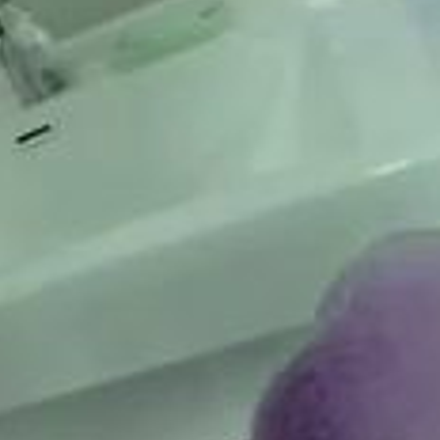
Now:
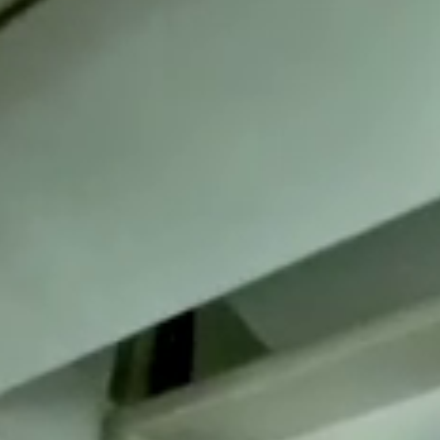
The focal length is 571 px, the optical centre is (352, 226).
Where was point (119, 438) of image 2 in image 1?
out of view
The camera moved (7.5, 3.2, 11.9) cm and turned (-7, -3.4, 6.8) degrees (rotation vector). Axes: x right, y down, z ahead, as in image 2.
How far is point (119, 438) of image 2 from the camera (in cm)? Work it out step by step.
Same point in image 1: out of view, so can't triangulate
Depth ≈ 24.6 cm
